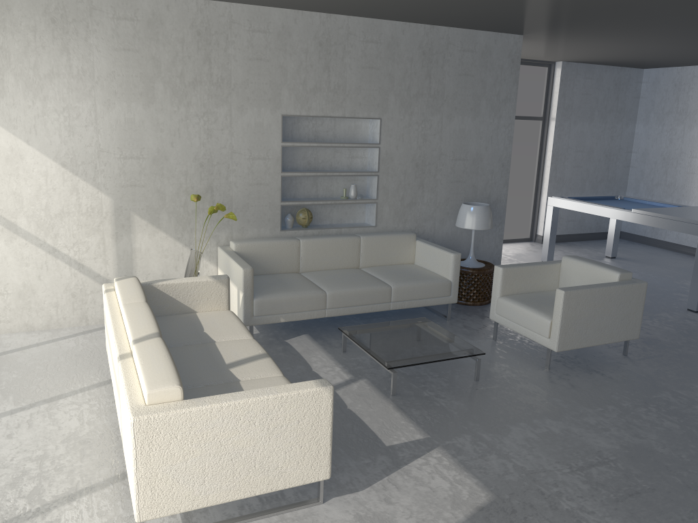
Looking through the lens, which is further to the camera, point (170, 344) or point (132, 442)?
point (170, 344)

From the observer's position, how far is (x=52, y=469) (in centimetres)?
286

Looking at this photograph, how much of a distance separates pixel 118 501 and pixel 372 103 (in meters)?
3.84

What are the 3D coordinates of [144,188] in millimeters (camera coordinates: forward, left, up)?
(4705, 1594, 570)

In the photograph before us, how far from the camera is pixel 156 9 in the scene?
4.45 metres

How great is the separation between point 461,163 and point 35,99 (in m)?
3.68

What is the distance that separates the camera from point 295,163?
5393 mm

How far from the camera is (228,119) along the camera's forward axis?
4.85m

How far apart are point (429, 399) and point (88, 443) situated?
6.35 ft

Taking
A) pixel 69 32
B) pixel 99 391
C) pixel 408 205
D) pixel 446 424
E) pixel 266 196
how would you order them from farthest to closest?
pixel 408 205 > pixel 266 196 > pixel 69 32 > pixel 99 391 > pixel 446 424

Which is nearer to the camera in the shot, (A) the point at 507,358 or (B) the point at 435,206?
(A) the point at 507,358

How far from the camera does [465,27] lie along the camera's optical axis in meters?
5.48

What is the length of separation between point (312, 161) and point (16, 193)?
2376mm

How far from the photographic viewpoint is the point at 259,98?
4.92 m

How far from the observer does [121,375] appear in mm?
2537

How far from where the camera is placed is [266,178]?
16.7ft

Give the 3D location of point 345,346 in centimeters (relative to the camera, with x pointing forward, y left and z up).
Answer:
(442, 3, -62)

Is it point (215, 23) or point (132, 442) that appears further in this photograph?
point (215, 23)

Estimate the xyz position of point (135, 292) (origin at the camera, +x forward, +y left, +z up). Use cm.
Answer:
(345, 122, -18)

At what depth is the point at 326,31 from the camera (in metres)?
5.02

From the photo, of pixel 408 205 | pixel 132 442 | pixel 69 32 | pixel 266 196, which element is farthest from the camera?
pixel 408 205

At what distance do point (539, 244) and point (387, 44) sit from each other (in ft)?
14.5

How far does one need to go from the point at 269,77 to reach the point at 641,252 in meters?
5.93
